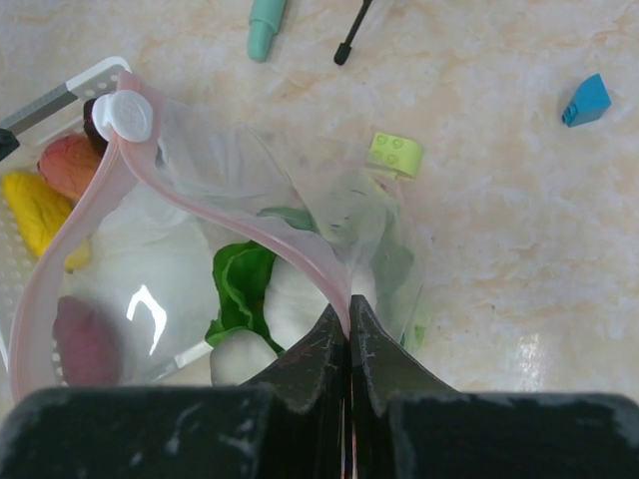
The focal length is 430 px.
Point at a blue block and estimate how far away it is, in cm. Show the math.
Location: (588, 105)
Edges: (575, 94), (602, 114)
Size in the image = √((602 − 575)² + (114 − 94)²) = 34 px
True size ≈ 3.1 cm
Depth = focal length × true size / size in the image = 430 × 3.1 / 34 = 39.2 cm
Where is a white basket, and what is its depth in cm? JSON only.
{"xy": [47, 119], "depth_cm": 43.4}
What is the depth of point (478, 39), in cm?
44.1
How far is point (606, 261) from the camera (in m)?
0.386
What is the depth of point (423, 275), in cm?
40.9
